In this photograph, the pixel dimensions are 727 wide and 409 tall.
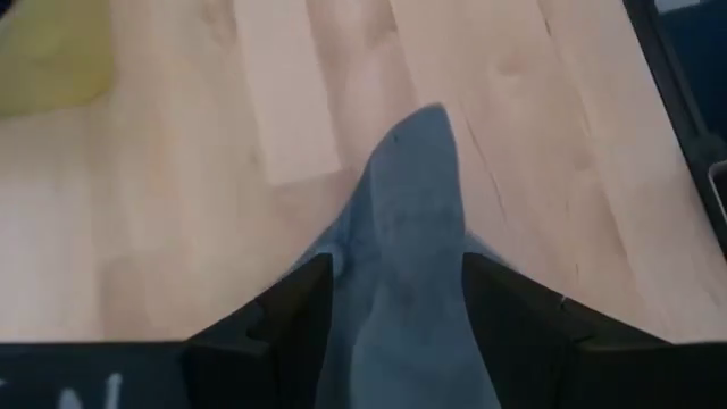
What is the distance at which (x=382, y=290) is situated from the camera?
18.4 cm

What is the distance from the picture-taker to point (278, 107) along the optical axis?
0.211 m

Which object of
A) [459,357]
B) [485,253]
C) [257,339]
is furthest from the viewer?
[485,253]

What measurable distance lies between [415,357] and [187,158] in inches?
6.29

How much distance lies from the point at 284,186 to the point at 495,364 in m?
0.146

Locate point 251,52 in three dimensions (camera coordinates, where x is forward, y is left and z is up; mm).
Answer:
(216, 68, 92)

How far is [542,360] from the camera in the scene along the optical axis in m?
0.067

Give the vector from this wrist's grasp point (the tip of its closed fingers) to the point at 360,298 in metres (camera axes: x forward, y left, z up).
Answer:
(0.077, 0.013, -0.026)

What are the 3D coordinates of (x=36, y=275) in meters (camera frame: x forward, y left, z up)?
(0.184, 0.166, -0.034)

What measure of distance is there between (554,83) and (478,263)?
18.3 centimetres

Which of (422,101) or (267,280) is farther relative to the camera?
(422,101)

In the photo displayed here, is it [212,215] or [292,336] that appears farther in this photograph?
[212,215]

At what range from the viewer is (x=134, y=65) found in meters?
0.209

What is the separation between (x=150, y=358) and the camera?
0.113ft

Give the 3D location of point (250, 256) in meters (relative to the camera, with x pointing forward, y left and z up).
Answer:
(0.193, 0.061, -0.025)

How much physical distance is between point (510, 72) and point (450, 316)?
152 millimetres

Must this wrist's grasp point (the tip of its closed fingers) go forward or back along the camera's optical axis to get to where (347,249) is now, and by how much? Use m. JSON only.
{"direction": "forward", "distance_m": 0.083}

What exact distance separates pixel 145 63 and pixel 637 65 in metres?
0.303

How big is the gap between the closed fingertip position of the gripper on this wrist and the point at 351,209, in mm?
94

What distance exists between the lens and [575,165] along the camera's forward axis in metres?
0.218

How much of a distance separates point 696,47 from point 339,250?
0.263m

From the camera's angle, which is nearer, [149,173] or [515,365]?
[515,365]

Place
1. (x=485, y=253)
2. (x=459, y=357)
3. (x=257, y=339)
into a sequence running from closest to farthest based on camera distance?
(x=257, y=339) < (x=459, y=357) < (x=485, y=253)

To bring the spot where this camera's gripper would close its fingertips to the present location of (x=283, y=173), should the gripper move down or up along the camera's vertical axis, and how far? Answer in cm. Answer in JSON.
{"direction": "up", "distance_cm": 3.9}

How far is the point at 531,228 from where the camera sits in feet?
0.683

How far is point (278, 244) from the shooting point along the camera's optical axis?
0.642 ft

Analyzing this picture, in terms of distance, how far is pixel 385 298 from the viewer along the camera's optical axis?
18.4 centimetres
